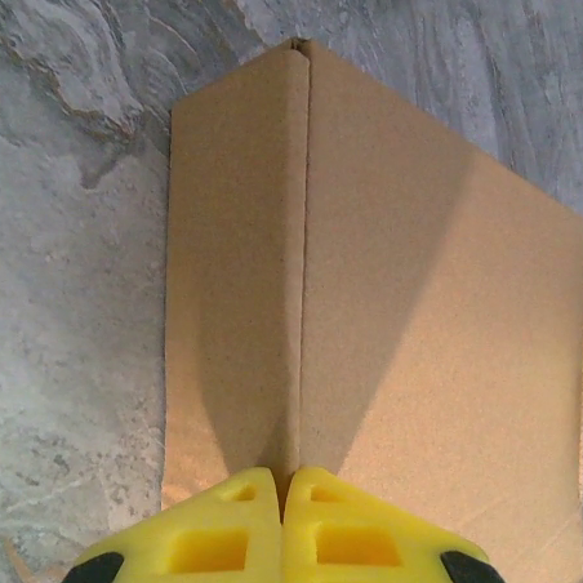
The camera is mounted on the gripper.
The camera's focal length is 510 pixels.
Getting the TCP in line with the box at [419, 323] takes 3.3 centimetres to the right and 1.7 centimetres up.
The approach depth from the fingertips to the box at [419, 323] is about 3.8 centimetres.
